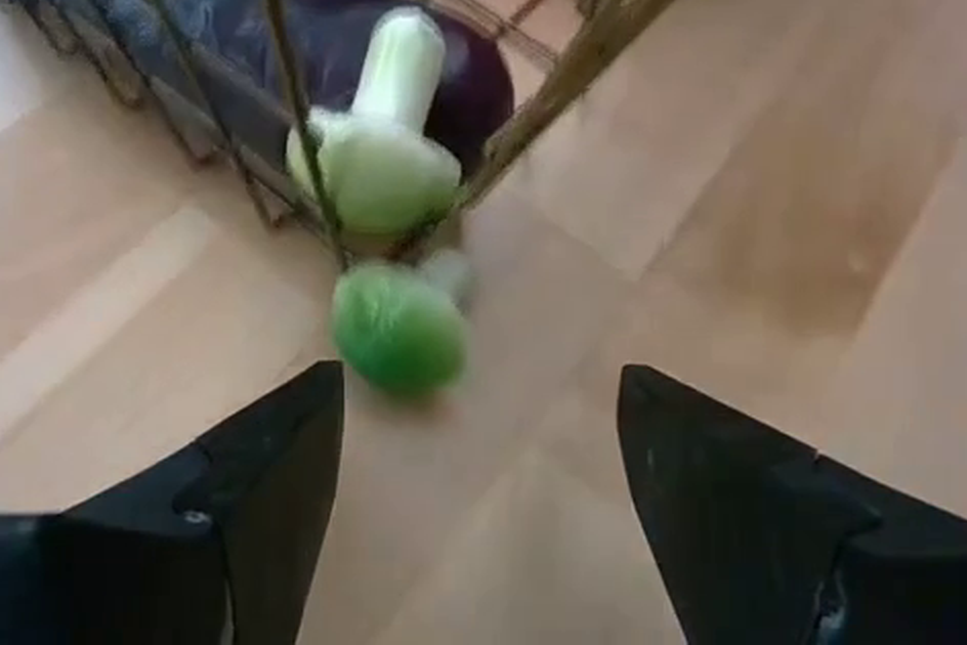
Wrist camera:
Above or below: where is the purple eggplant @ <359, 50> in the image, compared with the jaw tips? above
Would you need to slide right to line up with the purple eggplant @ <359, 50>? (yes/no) no
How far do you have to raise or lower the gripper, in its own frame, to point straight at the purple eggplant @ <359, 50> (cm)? up 5.4 cm
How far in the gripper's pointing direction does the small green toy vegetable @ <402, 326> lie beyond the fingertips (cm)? 1.2 cm
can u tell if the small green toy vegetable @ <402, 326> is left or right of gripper left
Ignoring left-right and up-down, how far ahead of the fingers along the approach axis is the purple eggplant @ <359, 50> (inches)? 1.3 in
